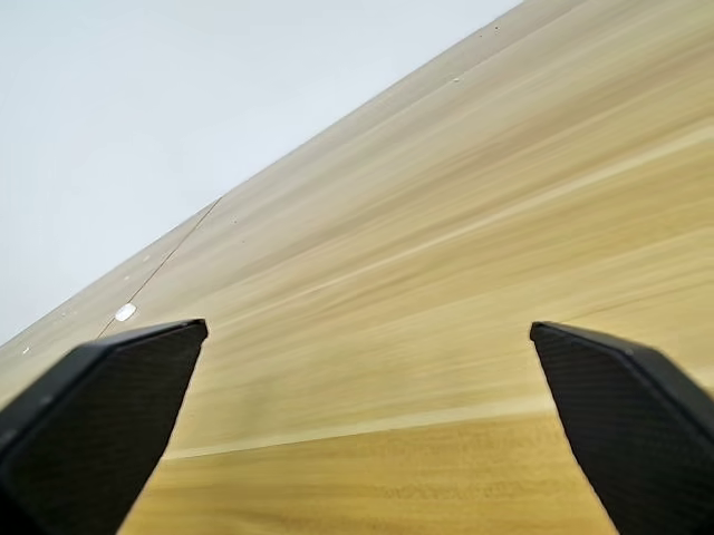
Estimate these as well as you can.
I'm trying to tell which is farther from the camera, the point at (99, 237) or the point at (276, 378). The point at (99, 237).
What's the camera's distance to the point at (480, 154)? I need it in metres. ~0.274 meters.
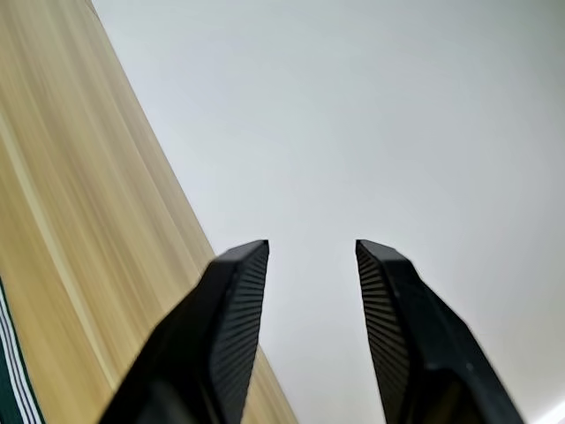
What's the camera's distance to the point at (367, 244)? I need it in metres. ~0.084 meters.
